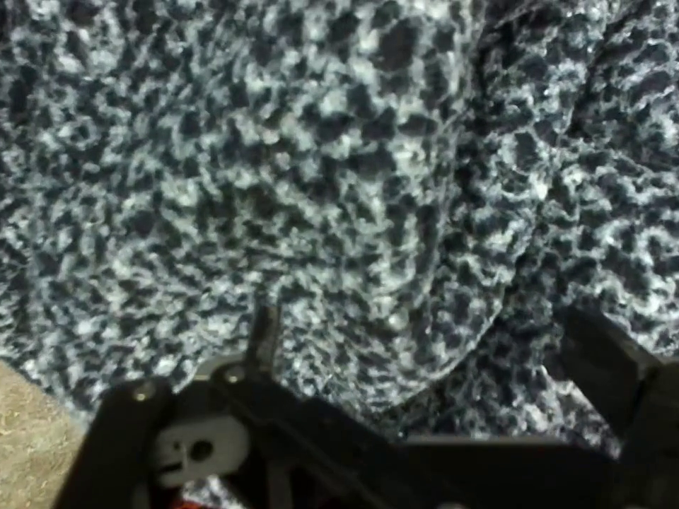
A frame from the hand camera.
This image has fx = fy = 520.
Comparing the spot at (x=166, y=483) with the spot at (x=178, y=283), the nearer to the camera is the spot at (x=166, y=483).
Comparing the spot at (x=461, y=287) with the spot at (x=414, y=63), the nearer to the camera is the spot at (x=414, y=63).
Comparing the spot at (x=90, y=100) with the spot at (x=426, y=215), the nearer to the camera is the spot at (x=426, y=215).
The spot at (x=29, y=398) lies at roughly one hundred two centimetres from the camera.
